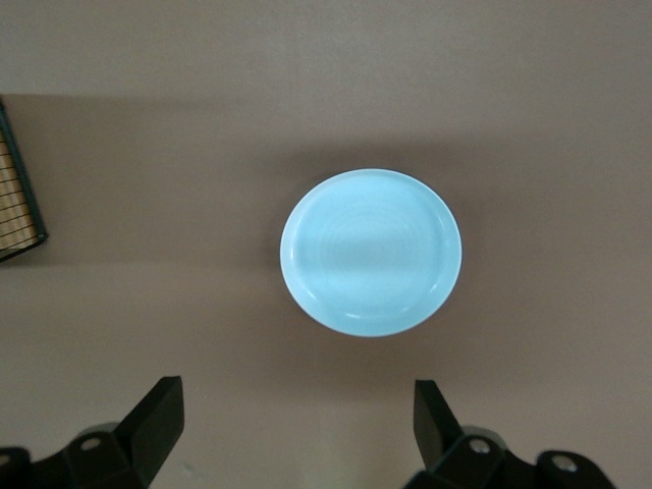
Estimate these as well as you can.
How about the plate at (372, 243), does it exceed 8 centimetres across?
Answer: Yes
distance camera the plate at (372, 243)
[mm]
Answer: 415 millimetres
